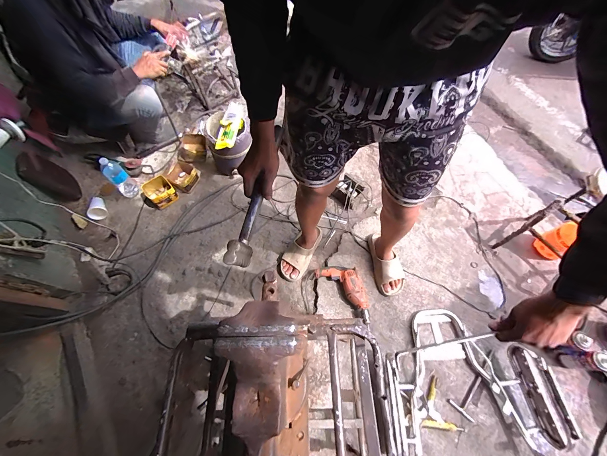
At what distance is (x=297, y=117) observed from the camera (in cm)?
55.9

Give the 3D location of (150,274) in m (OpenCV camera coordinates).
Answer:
(-0.694, 0.208, 1.175)

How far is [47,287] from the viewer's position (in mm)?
961

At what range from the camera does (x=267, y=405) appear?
465 millimetres

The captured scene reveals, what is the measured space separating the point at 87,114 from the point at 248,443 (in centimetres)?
149.9

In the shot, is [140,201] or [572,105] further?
[572,105]

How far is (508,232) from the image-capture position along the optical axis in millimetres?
1325

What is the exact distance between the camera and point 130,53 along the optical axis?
1.282 m

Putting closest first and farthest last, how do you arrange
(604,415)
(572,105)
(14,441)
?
(14,441) → (604,415) → (572,105)

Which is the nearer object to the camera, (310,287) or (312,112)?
(312,112)

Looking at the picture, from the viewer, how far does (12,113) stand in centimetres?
80.6

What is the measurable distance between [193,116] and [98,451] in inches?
64.78

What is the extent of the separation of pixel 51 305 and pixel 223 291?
24.92 inches

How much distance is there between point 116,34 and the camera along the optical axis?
1210 millimetres

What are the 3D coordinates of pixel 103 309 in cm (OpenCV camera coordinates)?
(-83.5, 33.9, 108.3)

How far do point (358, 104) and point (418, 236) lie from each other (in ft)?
3.217

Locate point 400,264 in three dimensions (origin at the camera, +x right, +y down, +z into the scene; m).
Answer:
(0.448, 0.170, 1.204)

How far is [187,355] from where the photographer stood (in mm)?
646

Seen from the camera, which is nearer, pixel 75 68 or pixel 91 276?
pixel 75 68

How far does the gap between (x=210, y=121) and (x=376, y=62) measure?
1.014 m

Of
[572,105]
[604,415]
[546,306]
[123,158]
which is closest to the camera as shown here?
[546,306]

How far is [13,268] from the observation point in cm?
83.9

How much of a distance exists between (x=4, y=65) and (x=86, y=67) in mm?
784
